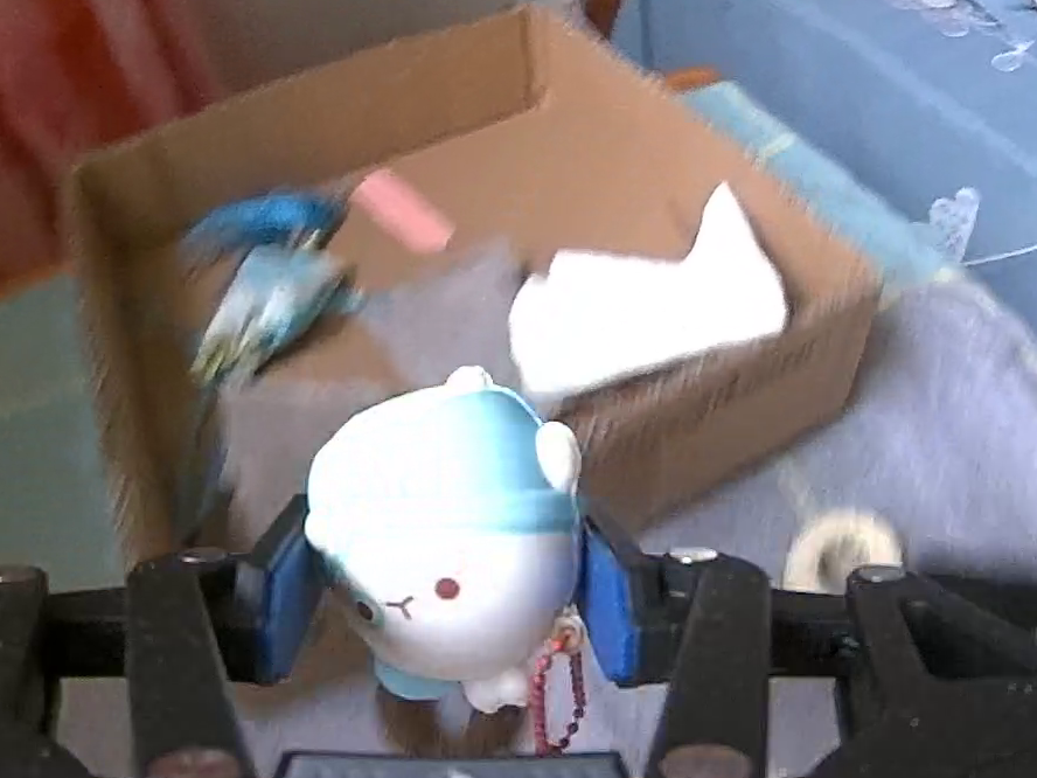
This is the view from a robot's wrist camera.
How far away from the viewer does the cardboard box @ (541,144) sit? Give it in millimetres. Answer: 442 mm
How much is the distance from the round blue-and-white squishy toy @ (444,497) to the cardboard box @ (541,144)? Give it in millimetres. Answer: 344 mm
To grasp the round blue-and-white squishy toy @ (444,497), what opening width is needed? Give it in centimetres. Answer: 4.0 cm
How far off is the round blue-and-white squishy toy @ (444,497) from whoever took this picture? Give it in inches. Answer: 4.7 in
